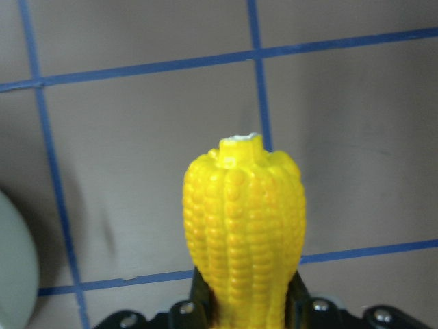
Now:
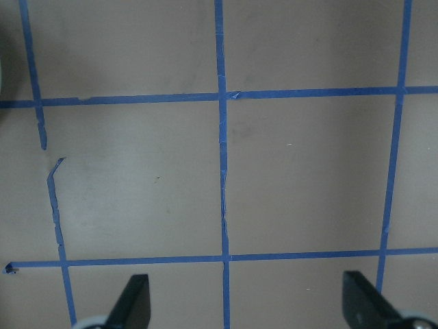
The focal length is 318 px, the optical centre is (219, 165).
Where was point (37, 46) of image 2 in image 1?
[76, 229]
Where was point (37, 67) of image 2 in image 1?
[76, 251]
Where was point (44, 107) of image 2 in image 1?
[84, 292]
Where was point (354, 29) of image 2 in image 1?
[424, 179]
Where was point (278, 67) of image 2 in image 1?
[344, 226]
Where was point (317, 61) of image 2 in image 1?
[386, 216]
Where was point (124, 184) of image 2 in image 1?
out of view
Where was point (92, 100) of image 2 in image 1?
[138, 279]
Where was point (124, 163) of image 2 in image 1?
out of view
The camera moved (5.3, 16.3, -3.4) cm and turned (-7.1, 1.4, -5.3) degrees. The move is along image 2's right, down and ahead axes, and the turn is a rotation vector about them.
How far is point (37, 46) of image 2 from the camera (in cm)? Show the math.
Same point in image 1: (76, 229)
Lens distortion: small
Corrected for the turn = (76, 229) rotated by (7.1, -1.4, 5.3) degrees = (65, 176)
Parallax in y = 176 - 46 = 130 px
Pixels from centre = 176 - 165 = 11 px
Depth = (focal length × move down - pixels from centre × move ahead) / parallax = (318 × 16.3 - 11 × (-3.4)) / 130 = (5183.4 - (-37.4)) / 130 = 5220.8 / 130 = 40.2 cm
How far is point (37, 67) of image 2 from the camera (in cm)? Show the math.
Same point in image 1: (76, 251)
Lens distortion: small
Corrected for the turn = (76, 251) rotated by (7.1, -1.4, 5.3) degrees = (64, 197)
Parallax in y = 197 - 67 = 130 px
Pixels from centre = 197 - 165 = 32 px
Depth = (focal length × move down - pixels from centre × move ahead) / parallax = (318 × 16.3 - 32 × (-3.4)) / 130 = (5183.4 - (-108.8)) / 130 = 5292.2 / 130 = 40.7 cm
